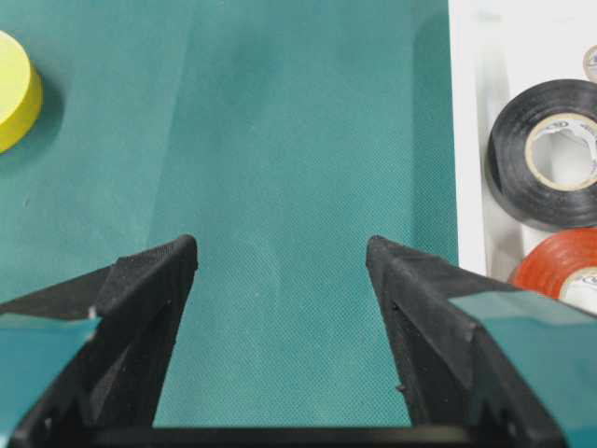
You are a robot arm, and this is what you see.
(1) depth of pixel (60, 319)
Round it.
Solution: 9 centimeters from the camera.
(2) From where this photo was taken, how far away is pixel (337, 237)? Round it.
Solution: Roughly 29 centimeters.
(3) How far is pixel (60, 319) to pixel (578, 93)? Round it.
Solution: 27 centimeters or so.
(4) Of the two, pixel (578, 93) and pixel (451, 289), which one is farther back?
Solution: Pixel (578, 93), by depth.
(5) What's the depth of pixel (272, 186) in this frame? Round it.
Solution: About 31 centimeters.
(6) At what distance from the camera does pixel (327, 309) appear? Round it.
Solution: 28 centimeters.
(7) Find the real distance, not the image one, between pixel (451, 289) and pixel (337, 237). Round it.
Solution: Around 19 centimeters.
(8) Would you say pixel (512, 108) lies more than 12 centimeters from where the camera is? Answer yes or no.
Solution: Yes.
